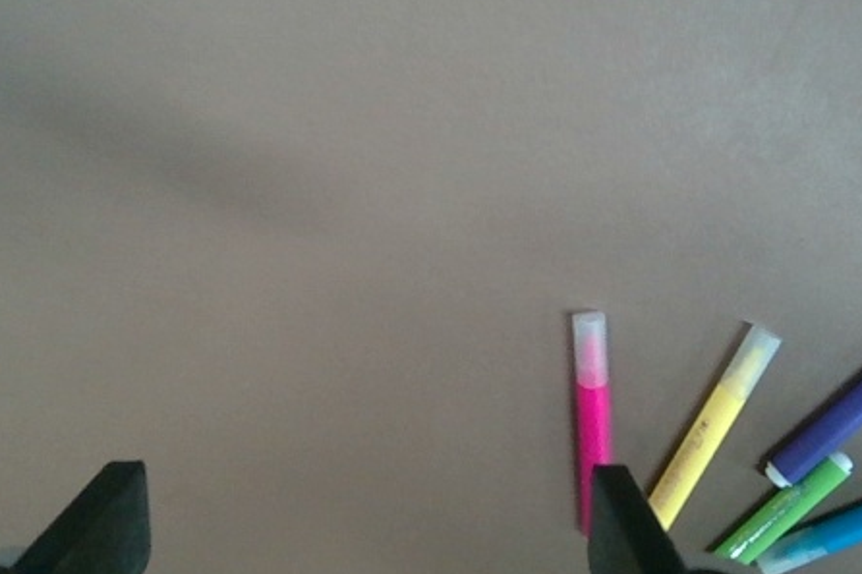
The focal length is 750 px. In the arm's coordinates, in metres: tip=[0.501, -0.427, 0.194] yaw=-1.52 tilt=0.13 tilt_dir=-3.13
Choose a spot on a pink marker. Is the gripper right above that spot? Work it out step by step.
Pink marker: at (590, 325)
Where the gripper would land: (397, 269)
Error right in the picture ~ 0.093 m
Error up in the picture ~ -0.028 m
Picture right, in the arm's axes = (cos(yaw), sin(yaw)) = (cos(-1.52), sin(-1.52)) = (0.051, -0.999)
Picture up, in the arm's axes = (-sin(yaw), cos(yaw)) = (0.999, 0.051)
Move = error right * picture right + error up * picture up = 0.093 * (0.051, -0.999) + (-0.028) * (0.999, 0.051) = (-0.023, -0.094) m
New position = tip + move = (0.501, -0.427) + (-0.023, -0.094) = (0.478, -0.521) m
Distance to move = sqrt((-0.023)**2 + (-0.094)**2) = 0.097 m
Lined up (within 0.02 m)? 0.097 >= 0.02, so no
